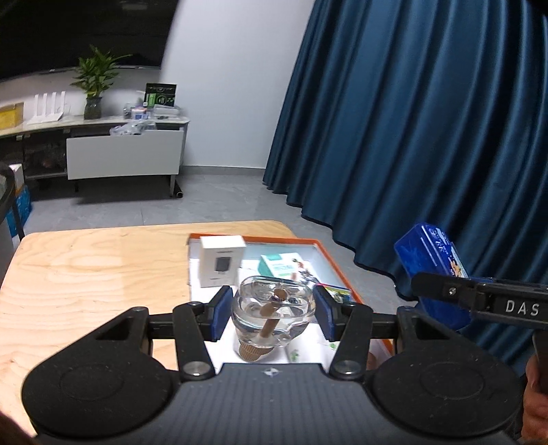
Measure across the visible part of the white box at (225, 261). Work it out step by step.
Actual size ≈ 5.6 cm
Edges: (199, 261), (240, 261)
Size in pixels = 240 − 199 = 41 px
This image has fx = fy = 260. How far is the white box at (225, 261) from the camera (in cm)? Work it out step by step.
Distance = focal length × actual size ÷ size in pixels = 260 × 5.6 ÷ 41 = 35.5 cm
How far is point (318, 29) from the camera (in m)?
1.282
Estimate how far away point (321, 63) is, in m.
1.382
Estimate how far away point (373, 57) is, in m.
1.048
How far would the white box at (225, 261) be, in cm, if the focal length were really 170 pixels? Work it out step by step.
Distance = focal length × actual size ÷ size in pixels = 170 × 5.6 ÷ 41 = 23.2 cm
